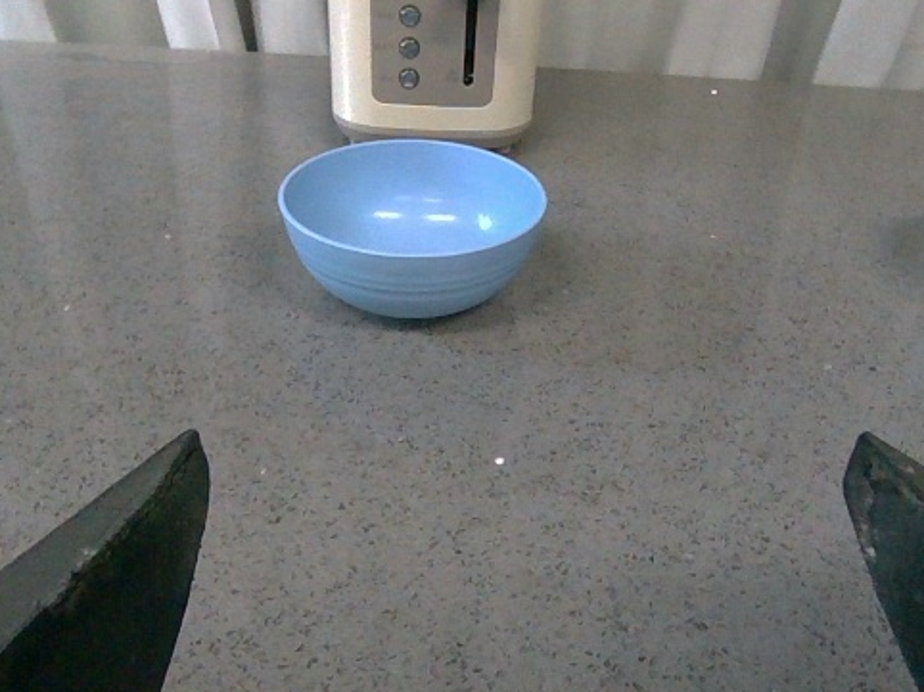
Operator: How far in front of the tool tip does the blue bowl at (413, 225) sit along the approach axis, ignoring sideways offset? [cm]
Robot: 33.6
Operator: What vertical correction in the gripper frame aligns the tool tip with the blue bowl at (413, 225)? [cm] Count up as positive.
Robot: -11.9
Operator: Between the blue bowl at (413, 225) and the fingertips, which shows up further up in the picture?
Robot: the blue bowl at (413, 225)
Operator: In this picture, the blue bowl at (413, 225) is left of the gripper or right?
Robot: left
